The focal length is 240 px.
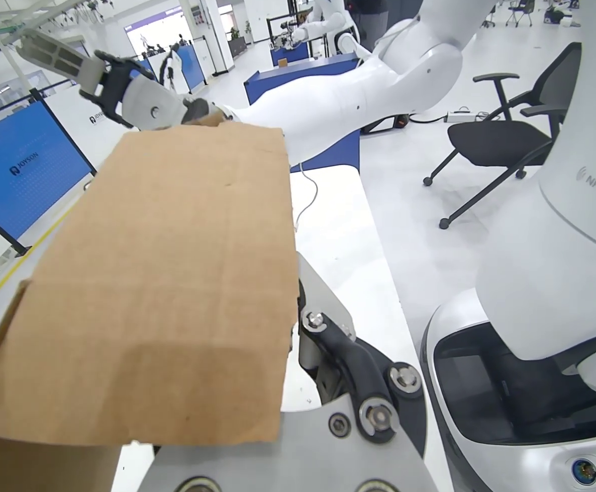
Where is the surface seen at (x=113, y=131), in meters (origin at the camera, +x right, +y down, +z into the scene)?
(-2.721, -1.700, 3.383)

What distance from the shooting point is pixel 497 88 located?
4.178ft

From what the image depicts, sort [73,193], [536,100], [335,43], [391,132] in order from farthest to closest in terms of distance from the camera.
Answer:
[73,193], [391,132], [335,43], [536,100]

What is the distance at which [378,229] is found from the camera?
1485 millimetres

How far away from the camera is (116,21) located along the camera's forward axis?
506.6 cm

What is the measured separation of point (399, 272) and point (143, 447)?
121.1cm

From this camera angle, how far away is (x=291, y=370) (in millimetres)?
342

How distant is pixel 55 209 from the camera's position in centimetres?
248.8

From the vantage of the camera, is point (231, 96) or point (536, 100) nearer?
point (536, 100)

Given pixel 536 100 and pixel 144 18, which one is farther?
pixel 144 18

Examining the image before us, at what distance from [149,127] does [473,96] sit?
3.533 metres

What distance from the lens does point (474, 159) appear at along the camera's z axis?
3.765 feet

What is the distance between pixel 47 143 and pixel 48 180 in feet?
1.391

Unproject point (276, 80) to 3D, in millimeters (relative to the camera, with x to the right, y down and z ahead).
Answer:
(-118, -891, 1306)

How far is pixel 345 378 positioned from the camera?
70 mm

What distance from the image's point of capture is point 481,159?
1133 millimetres

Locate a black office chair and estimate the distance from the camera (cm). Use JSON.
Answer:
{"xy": [507, 136], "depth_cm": 118.2}

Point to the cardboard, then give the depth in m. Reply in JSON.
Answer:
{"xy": [165, 287], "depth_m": 0.060}

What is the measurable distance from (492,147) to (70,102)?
425.8 centimetres
